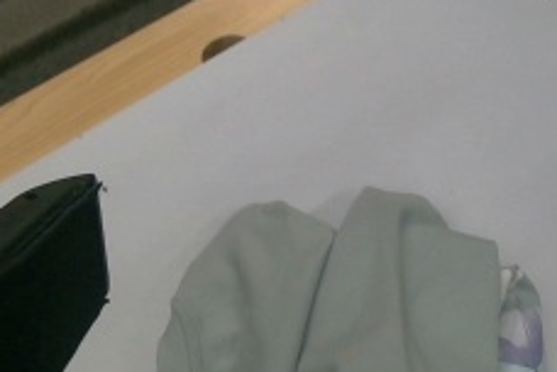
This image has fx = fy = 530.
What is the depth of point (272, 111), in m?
0.41
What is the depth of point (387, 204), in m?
0.30
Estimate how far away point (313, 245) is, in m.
0.28
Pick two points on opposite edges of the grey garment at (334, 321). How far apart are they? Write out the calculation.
True span: about 16.8 cm
Edges: (172, 321), (497, 321)
Span in the image = 497 - 172 = 325 px
